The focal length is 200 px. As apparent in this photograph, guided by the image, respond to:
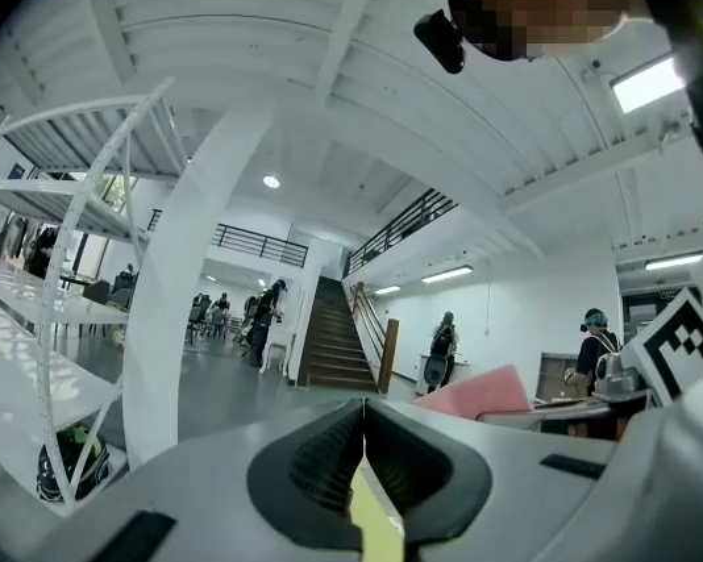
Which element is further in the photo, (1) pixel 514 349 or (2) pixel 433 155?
(1) pixel 514 349

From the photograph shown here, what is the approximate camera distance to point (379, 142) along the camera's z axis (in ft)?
4.881

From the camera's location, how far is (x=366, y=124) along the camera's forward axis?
1.408 metres

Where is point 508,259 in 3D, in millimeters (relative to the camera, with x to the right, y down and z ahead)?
(2602, -404, 2786)

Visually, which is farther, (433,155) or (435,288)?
(435,288)

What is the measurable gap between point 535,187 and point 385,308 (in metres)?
4.106

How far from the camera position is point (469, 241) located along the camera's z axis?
101.76 inches

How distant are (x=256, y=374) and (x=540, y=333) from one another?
163.77 inches

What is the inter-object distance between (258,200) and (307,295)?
434.1 cm

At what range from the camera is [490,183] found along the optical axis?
1722 millimetres

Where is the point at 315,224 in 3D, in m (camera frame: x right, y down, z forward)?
(-1.078, -1.695, 5.862)

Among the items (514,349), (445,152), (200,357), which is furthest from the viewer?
(200,357)

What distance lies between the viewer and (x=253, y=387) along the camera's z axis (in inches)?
85.59

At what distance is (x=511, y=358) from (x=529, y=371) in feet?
1.113

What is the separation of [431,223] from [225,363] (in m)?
3.954

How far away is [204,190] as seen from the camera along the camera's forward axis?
912 millimetres

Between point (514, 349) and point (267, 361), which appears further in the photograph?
point (267, 361)

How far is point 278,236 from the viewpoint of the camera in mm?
5883

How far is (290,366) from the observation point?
9.115ft

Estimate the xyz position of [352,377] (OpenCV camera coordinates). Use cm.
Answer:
(0.1, 161.1, 310.9)

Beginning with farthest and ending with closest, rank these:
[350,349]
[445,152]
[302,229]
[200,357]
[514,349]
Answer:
[302,229] → [350,349] → [200,357] → [514,349] → [445,152]

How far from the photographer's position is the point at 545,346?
1.895 m

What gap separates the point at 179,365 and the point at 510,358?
12.007 feet
